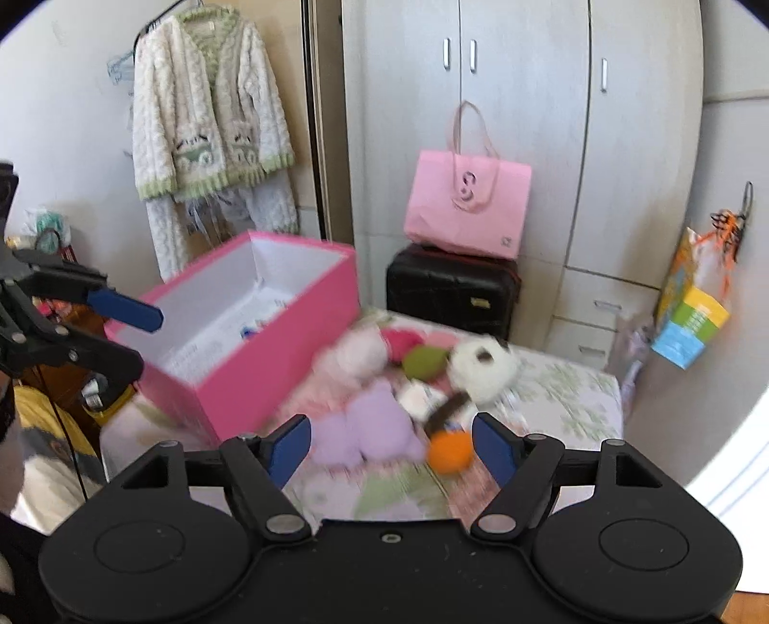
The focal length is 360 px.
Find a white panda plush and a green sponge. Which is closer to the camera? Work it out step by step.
White panda plush: pixel (484, 367), depth: about 36.0 cm
Green sponge: pixel (426, 363), depth: about 40.4 cm
Compare the depths: 36.0 < 40.4
Answer: white panda plush
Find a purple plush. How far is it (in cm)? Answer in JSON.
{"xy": [375, 430], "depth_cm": 33.2}
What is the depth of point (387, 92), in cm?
85.7
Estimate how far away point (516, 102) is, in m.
0.756
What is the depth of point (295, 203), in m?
1.326
